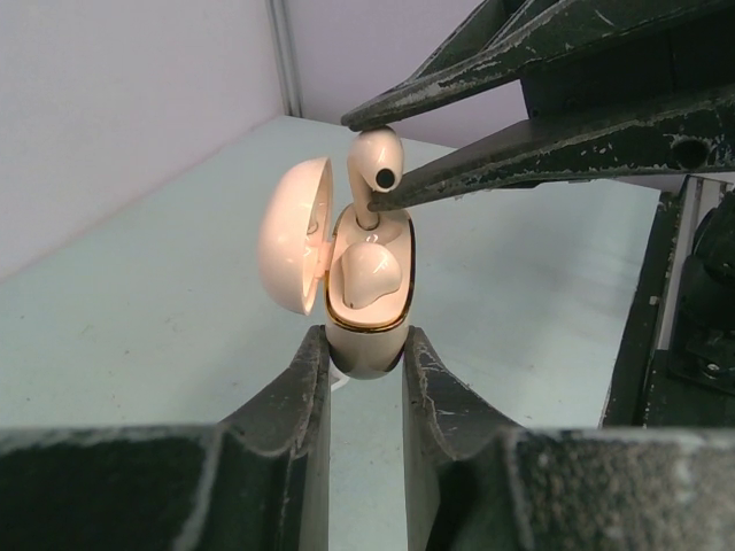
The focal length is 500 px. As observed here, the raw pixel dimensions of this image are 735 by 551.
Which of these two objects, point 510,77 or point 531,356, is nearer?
point 510,77

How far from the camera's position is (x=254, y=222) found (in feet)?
2.318

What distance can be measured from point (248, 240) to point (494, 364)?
1.204 feet

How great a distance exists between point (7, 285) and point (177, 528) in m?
0.748

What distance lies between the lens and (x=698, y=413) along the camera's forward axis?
1.384 feet

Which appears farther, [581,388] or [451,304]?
[451,304]

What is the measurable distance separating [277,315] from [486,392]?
243 millimetres

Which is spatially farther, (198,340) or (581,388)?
(198,340)

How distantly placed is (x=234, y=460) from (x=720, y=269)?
50.2cm

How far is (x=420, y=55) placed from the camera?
82.3 cm

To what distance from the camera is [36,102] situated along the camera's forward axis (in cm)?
61.9

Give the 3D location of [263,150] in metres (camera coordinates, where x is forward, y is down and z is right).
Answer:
(0.876, -0.220, -0.183)

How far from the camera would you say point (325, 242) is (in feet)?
0.421

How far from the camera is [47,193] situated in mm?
664

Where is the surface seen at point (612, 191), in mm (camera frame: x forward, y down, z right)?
(710, -124, 359)

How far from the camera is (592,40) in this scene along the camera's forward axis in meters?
0.111

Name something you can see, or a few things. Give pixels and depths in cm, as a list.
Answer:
- beige charging case (364,354): 12.1 cm
- beige earbud (374,160): 12.5 cm

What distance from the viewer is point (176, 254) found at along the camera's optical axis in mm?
658
